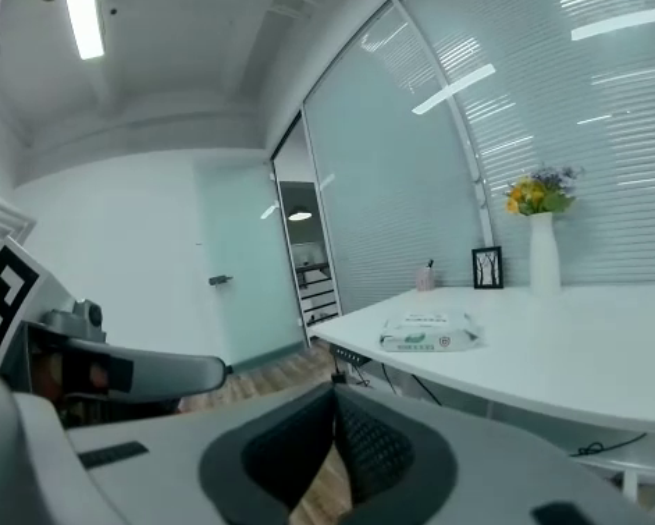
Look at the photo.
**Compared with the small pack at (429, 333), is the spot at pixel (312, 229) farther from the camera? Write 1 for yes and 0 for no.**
1

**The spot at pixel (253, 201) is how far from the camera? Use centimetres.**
231

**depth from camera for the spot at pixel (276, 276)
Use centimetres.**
233

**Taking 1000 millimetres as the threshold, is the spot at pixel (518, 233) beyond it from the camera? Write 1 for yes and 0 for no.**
0

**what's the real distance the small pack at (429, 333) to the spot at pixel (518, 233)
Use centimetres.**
60

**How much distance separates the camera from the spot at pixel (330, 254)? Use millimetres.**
1637

